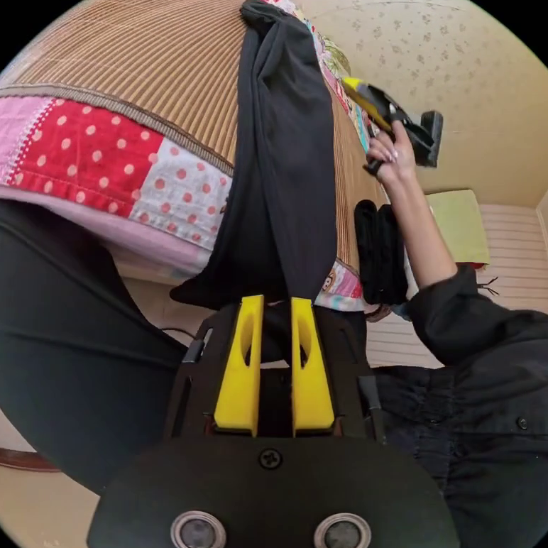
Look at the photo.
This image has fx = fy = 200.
The camera is separated from the point at 269,132 by 244 mm.
From the viewpoint of this photo, the point at 123,178 is 133 mm away.
From the viewpoint of this photo, the point at 262,214 is 254 mm away.
The 3D distance between the point at 131,219 and the point at 123,178 comes to 39 mm.
The distance from the camera to the point at 131,219 is 156 mm.
The image puts the point at 368,204 at a depth of 634 mm.
Looking through the camera, the point at 343,413 is about 56 mm away.
From the lens, the point at 123,185 is about 136 mm away.
